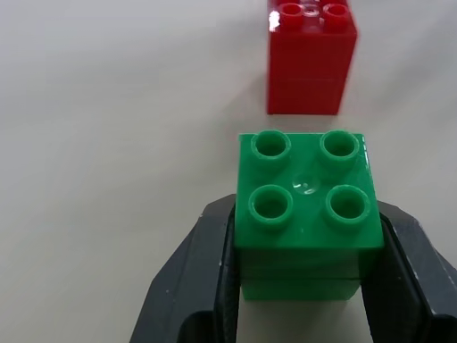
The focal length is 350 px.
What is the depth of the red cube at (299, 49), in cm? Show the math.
Physical span: about 3.1 cm
Endpoints: (269, 49), (353, 49)
Span in pixels = 353 - 269 = 84 px
Depth = focal length * physical span / span in pixels = 350 * 3.1 / 84 = 12.9 cm
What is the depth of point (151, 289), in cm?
6.2
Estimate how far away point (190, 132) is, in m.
0.144
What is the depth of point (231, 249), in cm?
7.1
